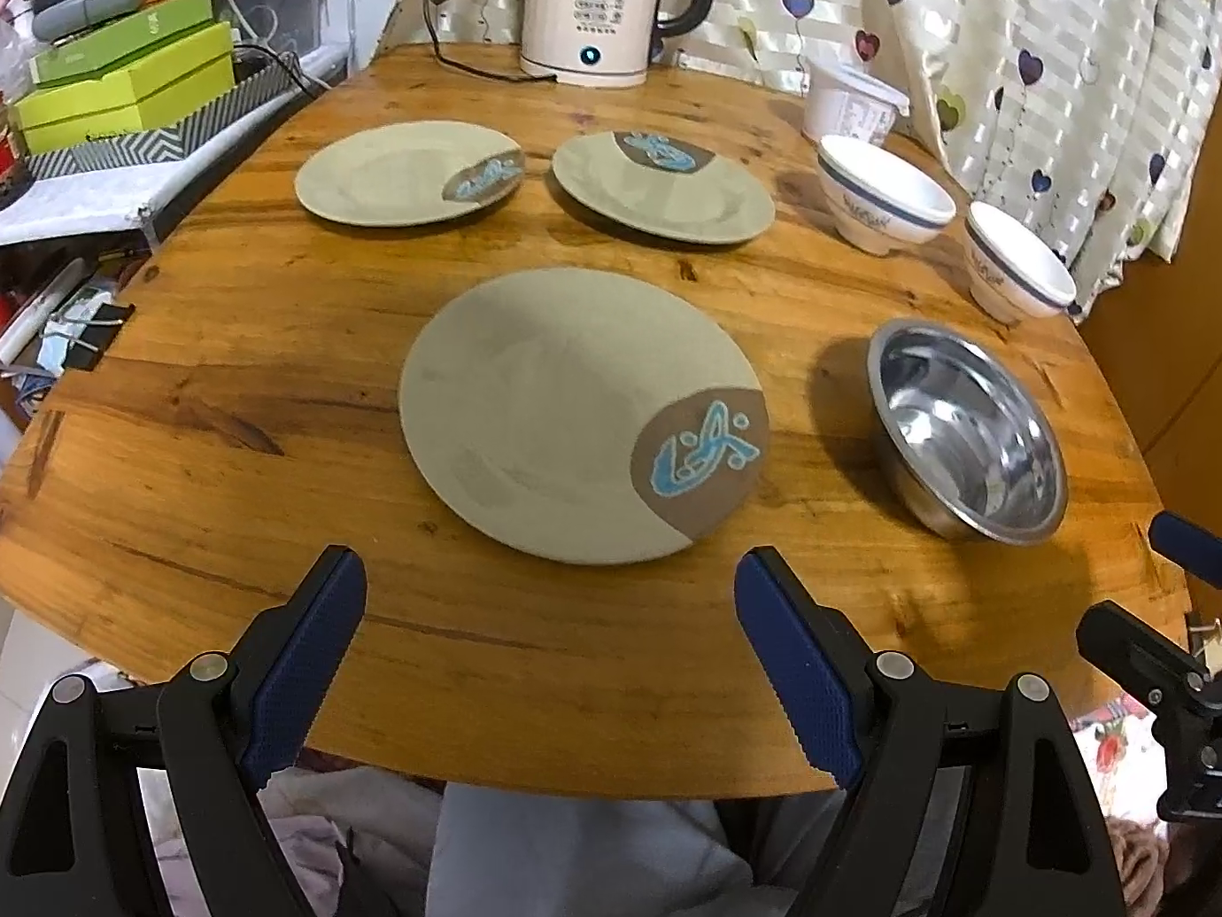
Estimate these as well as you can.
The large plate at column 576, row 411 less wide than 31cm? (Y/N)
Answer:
Y
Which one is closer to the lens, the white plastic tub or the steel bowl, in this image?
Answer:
It looks like the steel bowl is nearer.
